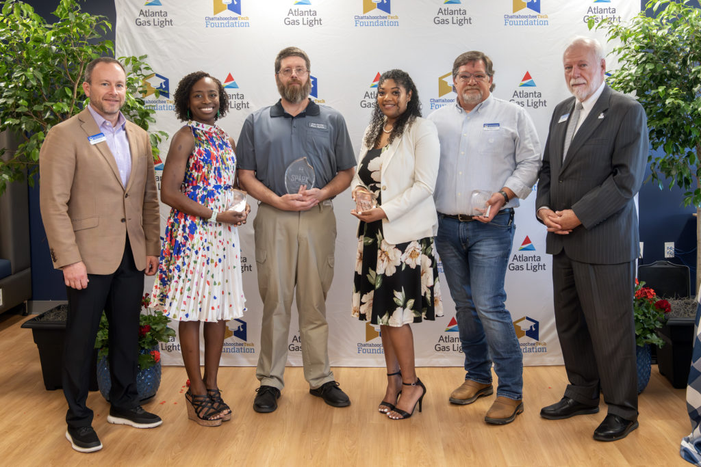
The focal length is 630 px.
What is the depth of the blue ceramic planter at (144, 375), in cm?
343.8
